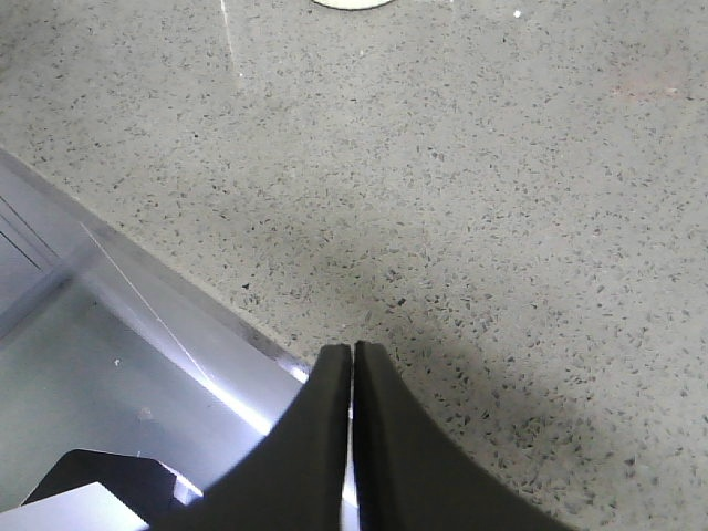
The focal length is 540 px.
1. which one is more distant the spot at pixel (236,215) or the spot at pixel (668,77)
The spot at pixel (668,77).
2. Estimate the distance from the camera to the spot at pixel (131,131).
Approximately 27.3 cm.
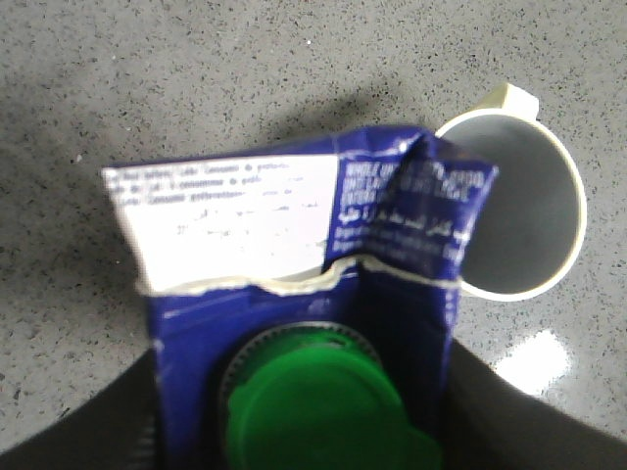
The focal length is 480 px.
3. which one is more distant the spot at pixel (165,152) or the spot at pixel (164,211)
The spot at pixel (165,152).
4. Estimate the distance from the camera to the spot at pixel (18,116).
Approximately 27.0 cm.
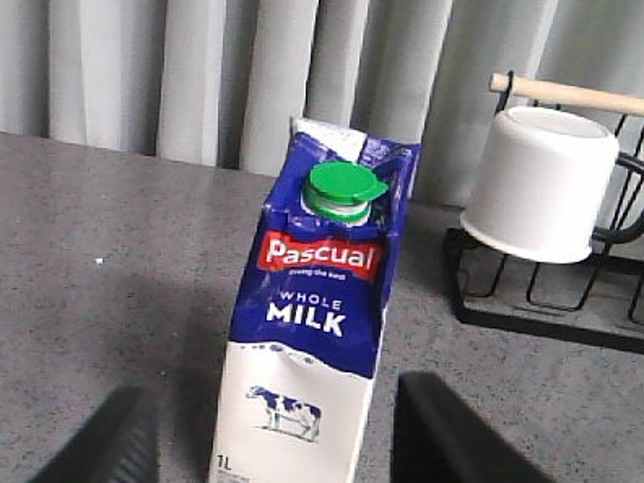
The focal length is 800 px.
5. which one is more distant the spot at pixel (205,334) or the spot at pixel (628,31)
The spot at pixel (628,31).
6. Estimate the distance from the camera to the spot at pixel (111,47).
Approximately 74.5 cm.
